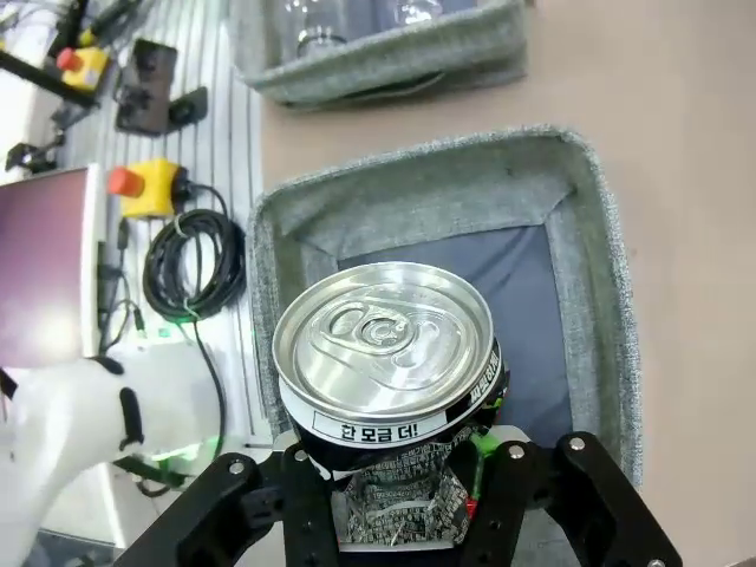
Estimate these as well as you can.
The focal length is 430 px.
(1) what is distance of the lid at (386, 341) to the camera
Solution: 10.8 centimetres.
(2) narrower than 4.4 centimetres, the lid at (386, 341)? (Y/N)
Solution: N.
